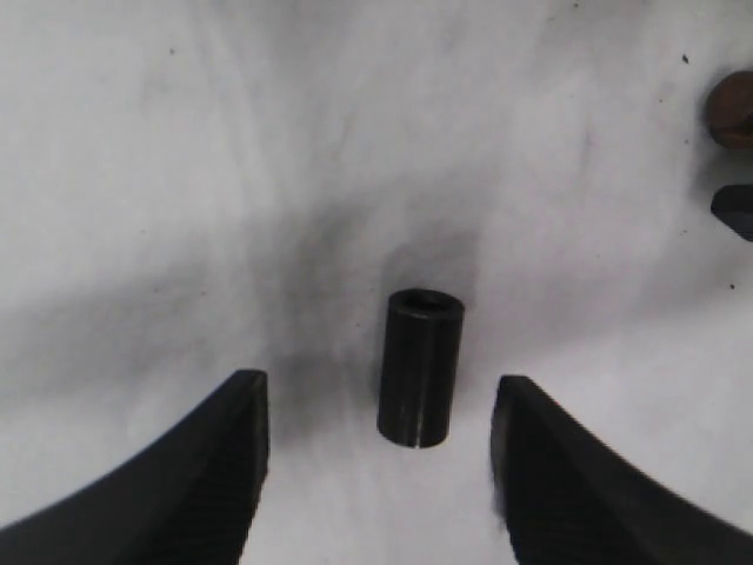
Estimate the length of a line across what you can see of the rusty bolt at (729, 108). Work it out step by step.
True size ≈ 1.7 cm
Edge pixels: (729, 75), (729, 147)
Apparent size = 147 - 75 = 72 px
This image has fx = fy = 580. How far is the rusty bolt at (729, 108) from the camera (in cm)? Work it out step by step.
Depth = focal length × true size / apparent size = 580 × 1.7 / 72 = 13.7 cm
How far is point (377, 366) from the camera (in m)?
0.142
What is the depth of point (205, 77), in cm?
11.1
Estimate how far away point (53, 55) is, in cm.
10.4
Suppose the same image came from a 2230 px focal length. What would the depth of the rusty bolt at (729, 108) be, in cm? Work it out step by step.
Depth = focal length × true size / apparent size = 2230 × 1.7 / 72 = 52.7 cm
